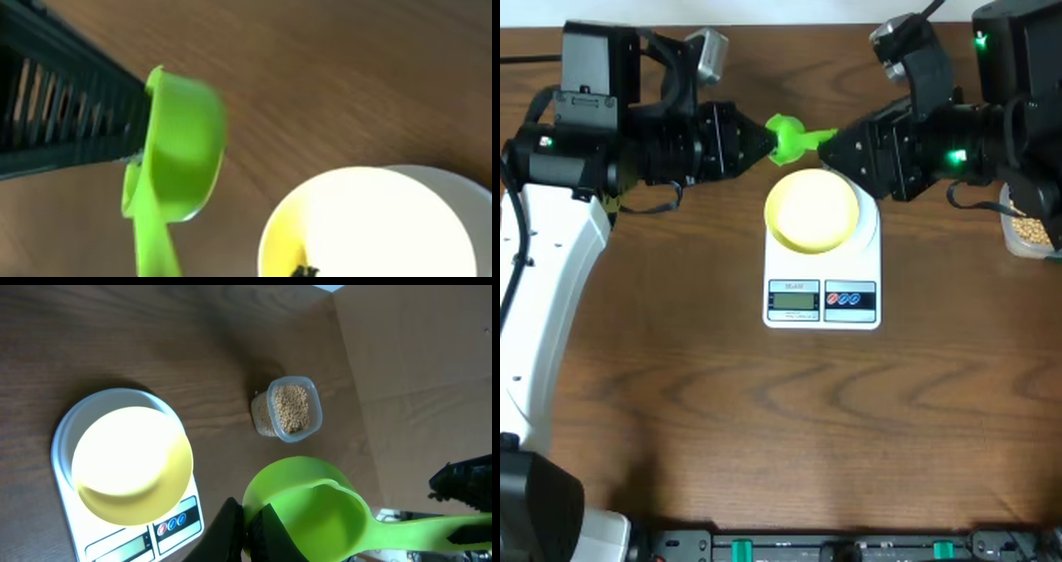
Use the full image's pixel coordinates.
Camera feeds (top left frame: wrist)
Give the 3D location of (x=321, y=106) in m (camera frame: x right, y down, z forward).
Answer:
(0.060, -0.027, 0.464)

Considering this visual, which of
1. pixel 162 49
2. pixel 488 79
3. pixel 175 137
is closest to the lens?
pixel 175 137

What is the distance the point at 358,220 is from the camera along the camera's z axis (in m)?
0.373

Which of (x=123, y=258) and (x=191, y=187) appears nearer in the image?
(x=191, y=187)

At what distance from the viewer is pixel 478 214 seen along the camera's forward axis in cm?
36.3

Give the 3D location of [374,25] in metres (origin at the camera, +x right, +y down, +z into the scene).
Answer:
(0.105, -0.096, 0.478)

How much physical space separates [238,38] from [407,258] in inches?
10.14

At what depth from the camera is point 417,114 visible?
0.438 metres

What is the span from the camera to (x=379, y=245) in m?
0.366

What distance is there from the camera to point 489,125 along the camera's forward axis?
420mm

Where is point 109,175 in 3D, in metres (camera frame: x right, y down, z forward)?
(-0.135, 0.037, 0.502)

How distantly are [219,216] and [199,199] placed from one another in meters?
0.314

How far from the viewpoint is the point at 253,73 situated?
49.5 centimetres

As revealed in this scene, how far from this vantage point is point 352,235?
373 mm

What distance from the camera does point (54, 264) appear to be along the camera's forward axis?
48.2cm

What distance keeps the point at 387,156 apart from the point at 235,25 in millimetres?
193

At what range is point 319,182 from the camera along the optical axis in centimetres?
35.4

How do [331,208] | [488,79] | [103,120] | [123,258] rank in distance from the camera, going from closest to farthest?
[103,120], [331,208], [488,79], [123,258]

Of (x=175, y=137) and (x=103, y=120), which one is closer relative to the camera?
(x=175, y=137)

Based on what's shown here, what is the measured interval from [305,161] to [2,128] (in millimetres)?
320

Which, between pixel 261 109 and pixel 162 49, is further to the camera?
pixel 162 49

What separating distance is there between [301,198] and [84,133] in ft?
0.720

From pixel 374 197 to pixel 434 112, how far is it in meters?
0.110
